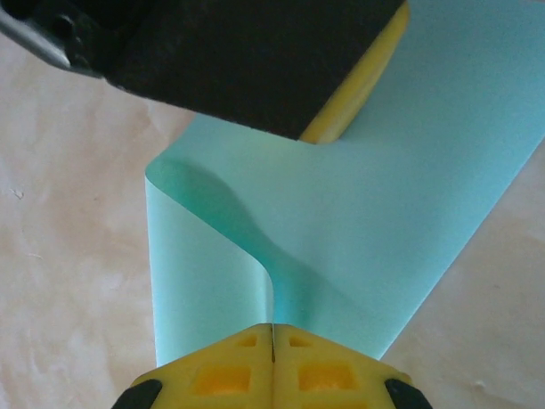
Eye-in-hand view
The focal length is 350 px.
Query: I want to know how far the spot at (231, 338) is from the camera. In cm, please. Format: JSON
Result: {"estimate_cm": 8.1}
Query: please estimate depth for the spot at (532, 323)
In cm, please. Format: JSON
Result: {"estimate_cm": 8.4}
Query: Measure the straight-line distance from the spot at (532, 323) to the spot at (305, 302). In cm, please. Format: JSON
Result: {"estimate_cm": 5.6}
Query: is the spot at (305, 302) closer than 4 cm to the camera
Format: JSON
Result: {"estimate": false}
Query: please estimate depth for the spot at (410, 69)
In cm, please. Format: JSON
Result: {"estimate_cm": 10.6}
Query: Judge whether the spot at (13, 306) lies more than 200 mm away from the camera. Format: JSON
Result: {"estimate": false}
